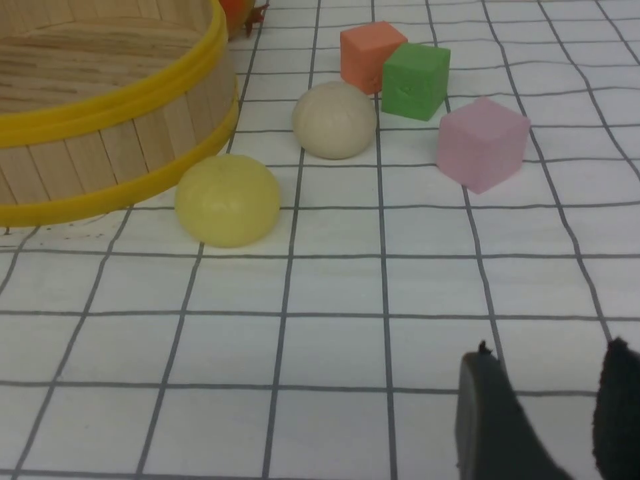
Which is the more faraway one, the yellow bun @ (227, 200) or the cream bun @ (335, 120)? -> The cream bun is deeper.
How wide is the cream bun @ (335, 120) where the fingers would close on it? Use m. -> 0.051 m
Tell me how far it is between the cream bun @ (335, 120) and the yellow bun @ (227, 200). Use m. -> Estimated: 0.089 m.
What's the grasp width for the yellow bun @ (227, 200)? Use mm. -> Roughly 56 mm.
